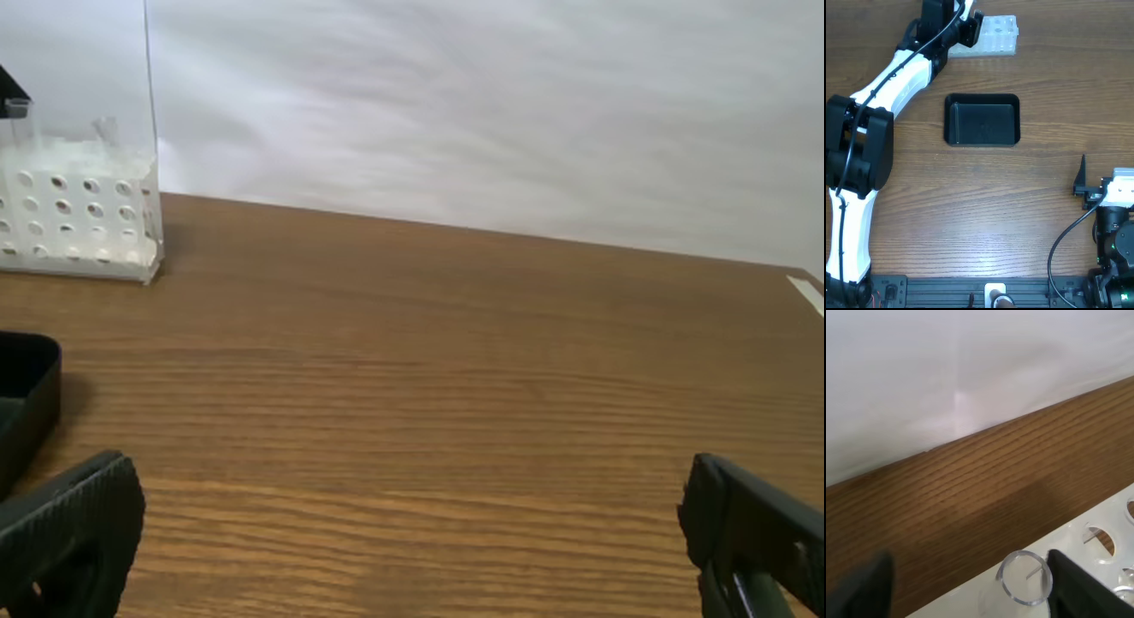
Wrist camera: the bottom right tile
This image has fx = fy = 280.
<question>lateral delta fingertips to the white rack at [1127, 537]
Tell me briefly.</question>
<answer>0.073 metres right or so.</answer>
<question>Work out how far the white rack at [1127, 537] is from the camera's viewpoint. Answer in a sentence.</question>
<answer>The depth is 0.129 metres.</answer>
